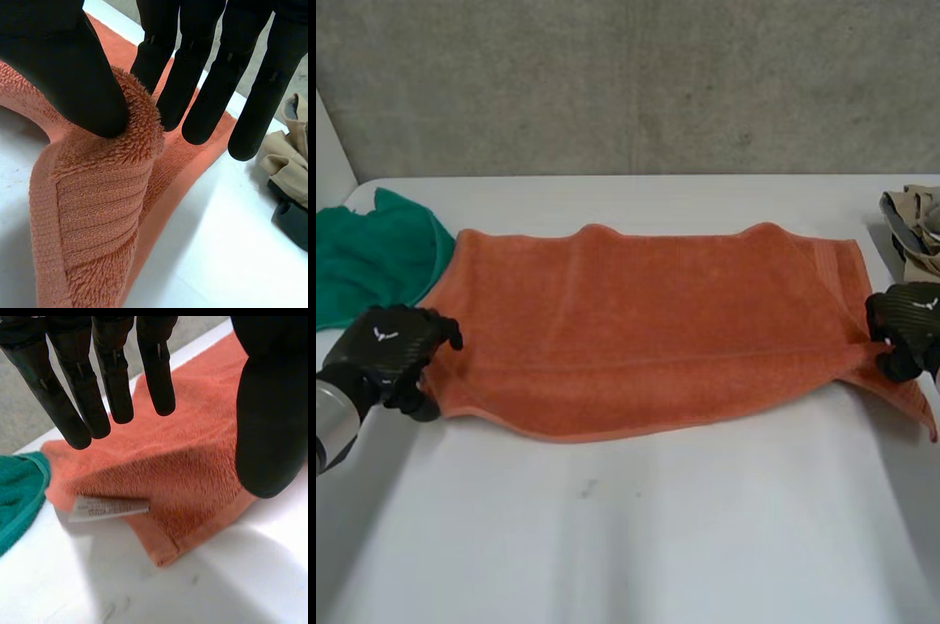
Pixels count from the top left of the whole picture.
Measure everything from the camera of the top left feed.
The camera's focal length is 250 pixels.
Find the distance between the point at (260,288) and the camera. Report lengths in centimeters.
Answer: About 17.2 centimeters
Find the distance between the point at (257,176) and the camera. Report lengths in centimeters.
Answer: About 29.1 centimeters
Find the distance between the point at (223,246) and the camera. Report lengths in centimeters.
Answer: About 18.5 centimeters
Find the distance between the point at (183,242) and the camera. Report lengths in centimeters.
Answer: About 17.0 centimeters
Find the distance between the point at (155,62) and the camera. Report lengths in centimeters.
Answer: About 13.0 centimeters
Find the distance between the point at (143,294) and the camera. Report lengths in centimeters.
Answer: About 13.2 centimeters
